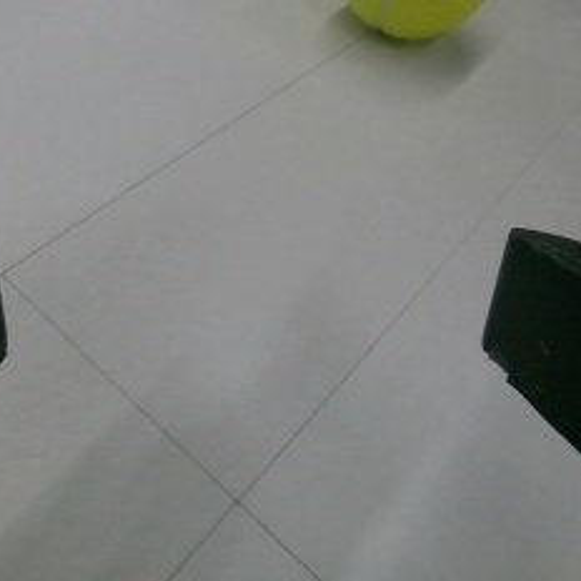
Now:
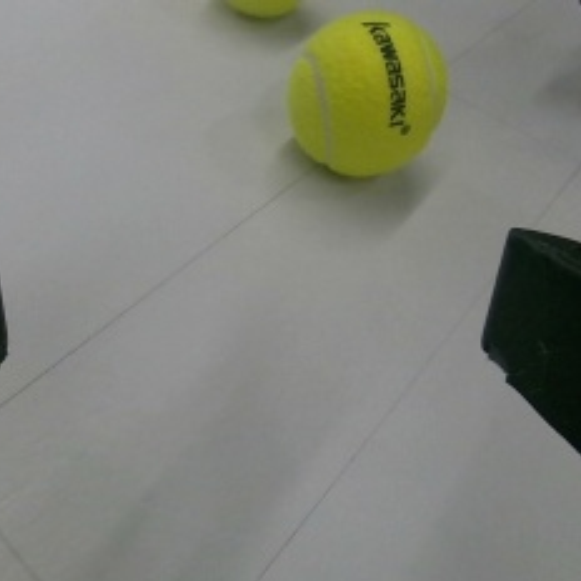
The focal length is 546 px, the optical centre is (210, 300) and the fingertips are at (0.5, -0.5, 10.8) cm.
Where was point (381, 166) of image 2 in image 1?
[439, 27]
